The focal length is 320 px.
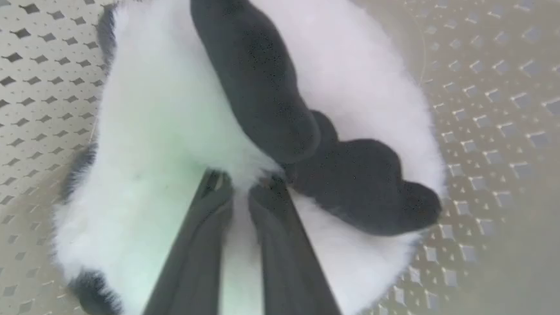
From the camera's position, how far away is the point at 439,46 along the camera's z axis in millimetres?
177

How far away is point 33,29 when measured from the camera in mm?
137

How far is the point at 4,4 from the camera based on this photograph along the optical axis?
0.12m

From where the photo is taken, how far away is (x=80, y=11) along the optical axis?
156 mm

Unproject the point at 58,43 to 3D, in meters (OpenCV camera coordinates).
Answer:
(-0.122, -0.062, 0.155)

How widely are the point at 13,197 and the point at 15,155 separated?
2.9cm

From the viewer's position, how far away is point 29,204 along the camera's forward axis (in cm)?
19.0

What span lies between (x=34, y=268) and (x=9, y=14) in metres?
0.15

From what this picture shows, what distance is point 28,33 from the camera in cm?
13.5

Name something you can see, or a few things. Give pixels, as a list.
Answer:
- basket wall [517,67]
- plush toy [162,118]

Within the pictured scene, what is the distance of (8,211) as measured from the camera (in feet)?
0.58

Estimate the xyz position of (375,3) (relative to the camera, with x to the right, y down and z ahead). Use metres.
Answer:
(0.058, -0.094, 0.191)

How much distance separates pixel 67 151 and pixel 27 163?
0.104 ft

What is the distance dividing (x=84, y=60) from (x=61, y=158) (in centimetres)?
7.5

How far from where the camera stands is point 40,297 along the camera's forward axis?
0.18 metres
